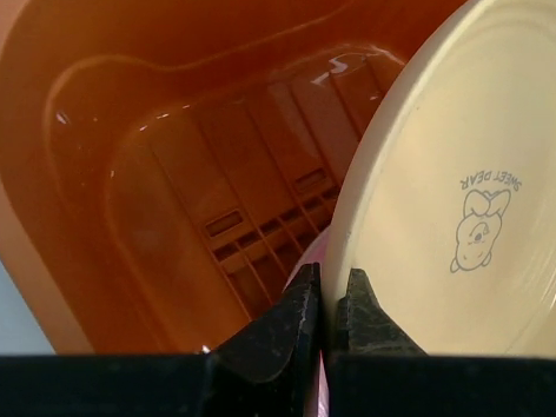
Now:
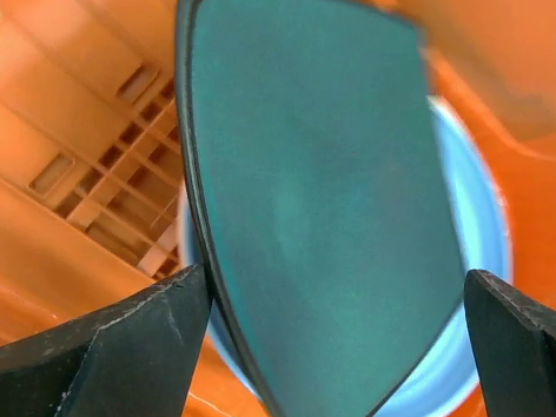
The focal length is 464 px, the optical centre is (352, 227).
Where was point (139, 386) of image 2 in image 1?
on the gripper
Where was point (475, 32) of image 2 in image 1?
out of view
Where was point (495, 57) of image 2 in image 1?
out of view
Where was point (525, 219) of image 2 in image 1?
out of view
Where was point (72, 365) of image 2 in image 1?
on the gripper
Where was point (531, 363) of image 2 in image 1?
on the gripper
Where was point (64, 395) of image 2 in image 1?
on the gripper
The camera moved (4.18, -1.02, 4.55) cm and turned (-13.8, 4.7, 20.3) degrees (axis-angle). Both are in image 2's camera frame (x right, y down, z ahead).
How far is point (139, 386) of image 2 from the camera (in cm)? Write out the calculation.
In image 1: it moves with the camera, so can't triangulate
Depth ≈ 10.3 cm
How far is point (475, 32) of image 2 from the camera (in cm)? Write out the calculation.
In image 1: out of view, so can't triangulate
Depth ≈ 25.3 cm
